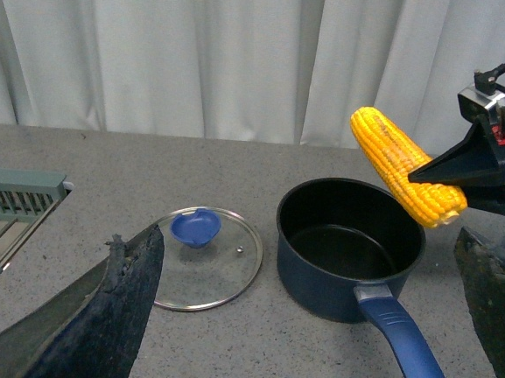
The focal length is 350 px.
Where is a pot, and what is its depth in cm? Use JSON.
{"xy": [351, 246], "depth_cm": 47.9}
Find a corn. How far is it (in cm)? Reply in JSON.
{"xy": [433, 205], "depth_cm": 29.5}
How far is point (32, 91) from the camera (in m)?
0.673
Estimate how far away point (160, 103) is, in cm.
68.0
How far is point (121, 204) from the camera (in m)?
0.537
